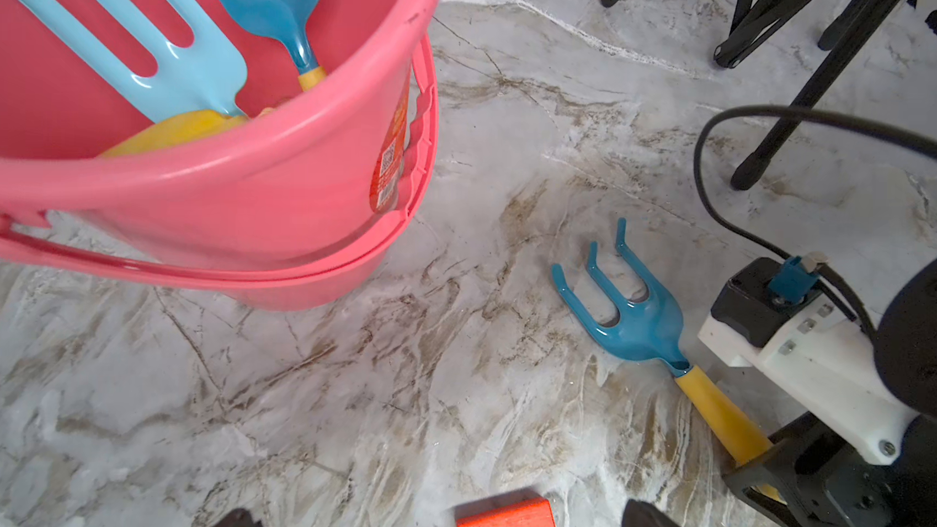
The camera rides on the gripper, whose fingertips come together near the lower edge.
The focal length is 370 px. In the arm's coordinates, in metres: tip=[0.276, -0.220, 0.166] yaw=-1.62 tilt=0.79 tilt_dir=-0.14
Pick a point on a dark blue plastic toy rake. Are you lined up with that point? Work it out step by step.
Dark blue plastic toy rake: at (635, 325)
Going straight down, the gripper lands at: (422, 477)
Error right in the image ≈ 0.155 m
Error up in the image ≈ 0.096 m
Image right, in the arm's axes = (cos(yaw), sin(yaw)) = (cos(-1.62), sin(-1.62)) = (-0.049, -0.999)
Image up, in the arm's axes = (-sin(yaw), cos(yaw)) = (0.999, -0.049)
Move = error right × image right + error up × image up = 0.155 × (-0.049, -0.999) + 0.096 × (0.999, -0.049) = (0.088, -0.160) m
New position = tip + move = (0.276, -0.220) + (0.088, -0.160) = (0.364, -0.380) m
Distance to move = √(0.088² + (-0.160)²) = 0.183 m
Lined up (within 0.02 m)? 0.183 ≥ 0.02, so no
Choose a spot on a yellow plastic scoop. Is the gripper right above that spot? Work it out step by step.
Yellow plastic scoop: at (176, 131)
Going straight down, the gripper lands at: (422, 477)
Error right in the image ≈ -0.113 m
Error up in the image ≈ 0.141 m
Image right, in the arm's axes = (cos(yaw), sin(yaw)) = (cos(-1.62), sin(-1.62)) = (-0.049, -0.999)
Image up, in the arm's axes = (-sin(yaw), cos(yaw)) = (0.999, -0.049)
Move = error right × image right + error up × image up = -0.113 × (-0.049, -0.999) + 0.141 × (0.999, -0.049) = (0.146, 0.106) m
New position = tip + move = (0.276, -0.220) + (0.146, 0.106) = (0.422, -0.114) m
Distance to move = √(0.146² + 0.106²) = 0.180 m
Lined up (within 0.02 m)? 0.180 ≥ 0.02, so no
